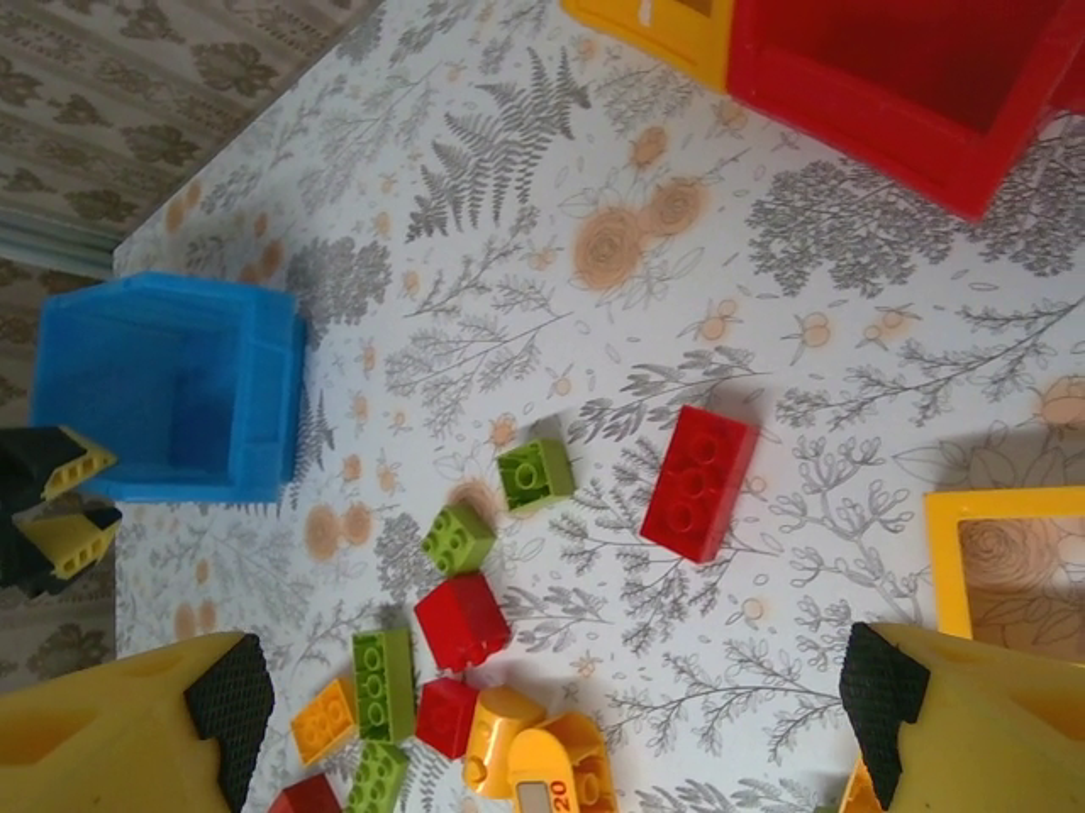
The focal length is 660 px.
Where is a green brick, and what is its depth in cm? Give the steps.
Location: (536, 473)
Edge pixels: (500, 482), (570, 462)
Size in the image = sqrt((570 - 500)^2 + (482 - 462)^2) = 73 px
Physical size: about 3.9 cm
Depth = focal length * physical size / size in the image = 660 * 3.9 / 73 = 35.3 cm
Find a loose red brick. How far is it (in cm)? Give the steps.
Location: (697, 483)
Edge pixels: (675, 552), (722, 416)
Size in the image = sqrt((722 - 675)^2 + (552 - 416)^2) = 144 px
Physical size: about 6.4 cm
Depth = focal length * physical size / size in the image = 660 * 6.4 / 144 = 29.3 cm
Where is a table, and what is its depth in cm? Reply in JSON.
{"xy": [560, 188], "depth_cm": 37.9}
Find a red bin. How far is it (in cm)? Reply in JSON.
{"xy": [846, 110], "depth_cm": 25.1}
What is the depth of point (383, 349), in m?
0.456
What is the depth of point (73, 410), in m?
0.540
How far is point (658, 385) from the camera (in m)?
0.330
